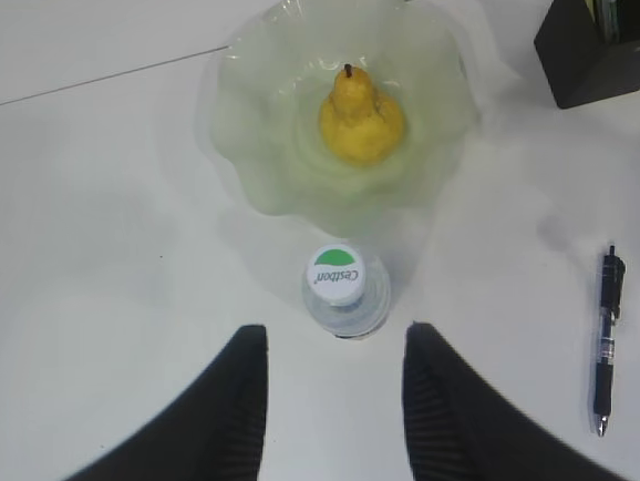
Prompt: how far away is the yellow pear at (360, 122) from the camera in this shot
Tell me briefly.
Response: Looks like 0.426 meters.

Prompt: Give me the direct distance from the wavy pale-green plate at (257, 161) to the yellow pear at (360, 122). Answer in a sentence.
Response: My estimate is 0.096 meters.

Prompt: What's the distance from my viewpoint to the wavy pale-green plate at (257, 161)? Answer in a sentence.
Response: I'd estimate 0.462 meters.

Prompt: Tell me the distance between the camera and the black pen holder at (607, 54). Answer in a sentence.
Response: It's 0.391 meters away.

